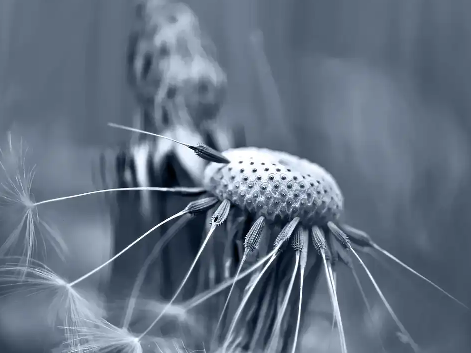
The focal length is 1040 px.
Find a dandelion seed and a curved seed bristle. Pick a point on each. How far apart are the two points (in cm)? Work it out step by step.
Dandelion seed: pixel (12, 195), depth ≈ 9.2 cm
Curved seed bristle: pixel (196, 148), depth ≈ 8.8 cm
Offset in the image plane ≈ 1.7 cm
Depth offset = 9.2 - 8.8 = 0.4 cm
Total distance = √(offset in the image plane² + depth offset²) = √(1.7² + 0.4²) = 1.7 cm
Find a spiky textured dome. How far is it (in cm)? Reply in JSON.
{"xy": [275, 185], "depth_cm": 8.7}
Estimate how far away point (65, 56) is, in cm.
9.3
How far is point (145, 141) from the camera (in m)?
0.092
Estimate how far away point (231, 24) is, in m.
0.094
